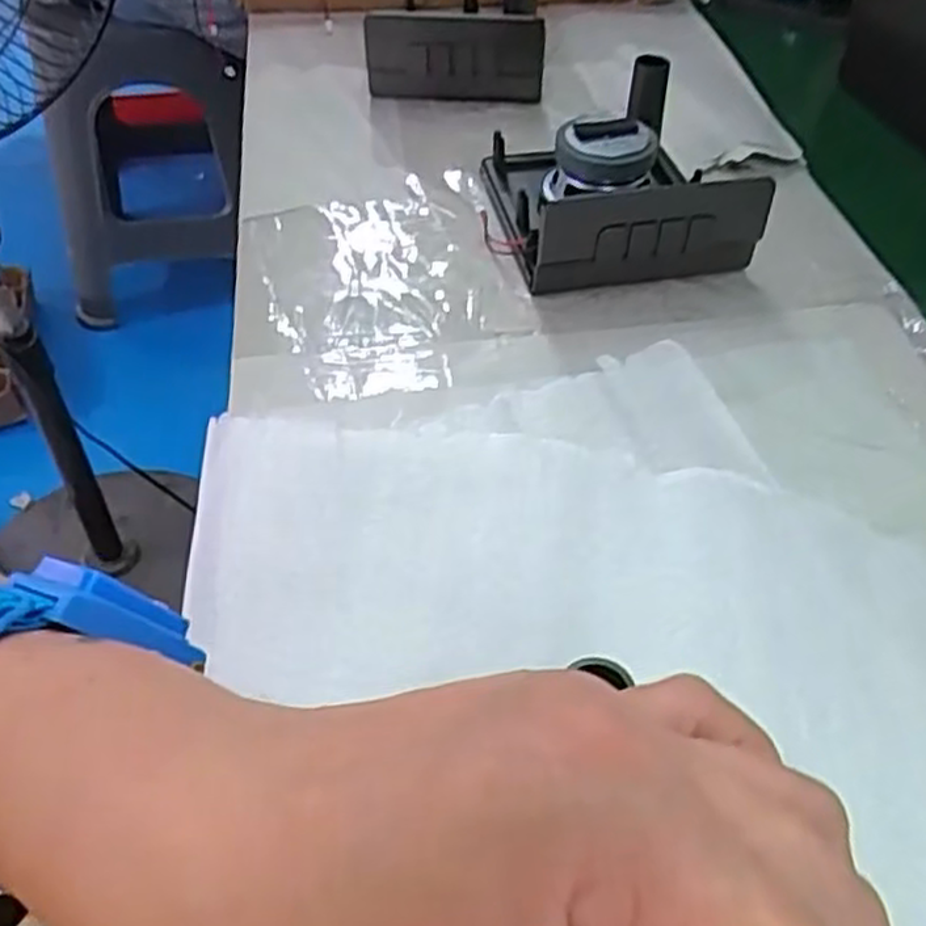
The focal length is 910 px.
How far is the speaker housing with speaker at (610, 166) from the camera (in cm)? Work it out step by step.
Opposite edges: (538, 294), (768, 176)
Actual size ≈ 14.7 cm
Apparent size = √((768 − 538)² + (294 − 176)²) = 259 px
Distance from the camera = focal length × actual size / apparent size = 910 × 14.7 / 259 = 51.6 cm
